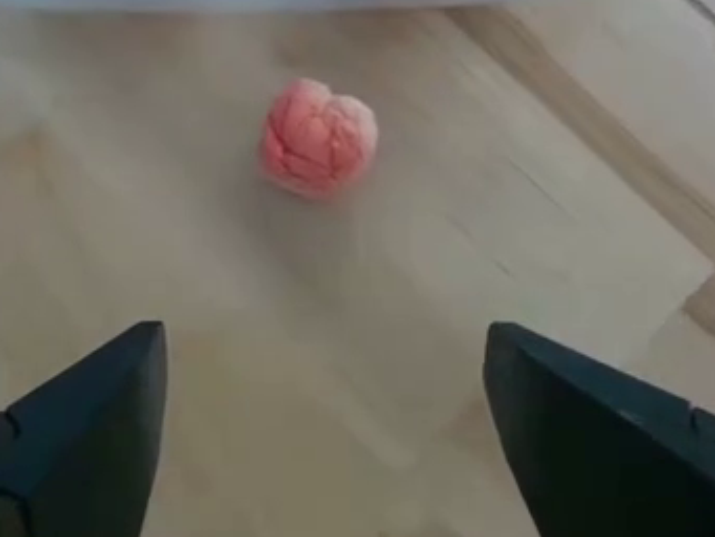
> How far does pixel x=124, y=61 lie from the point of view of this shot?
6.3 inches
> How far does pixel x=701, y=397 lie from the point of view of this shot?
6.6 inches
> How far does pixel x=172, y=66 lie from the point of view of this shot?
6.3 inches
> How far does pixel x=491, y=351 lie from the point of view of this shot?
4.3 inches
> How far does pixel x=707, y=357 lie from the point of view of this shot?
6.7 inches
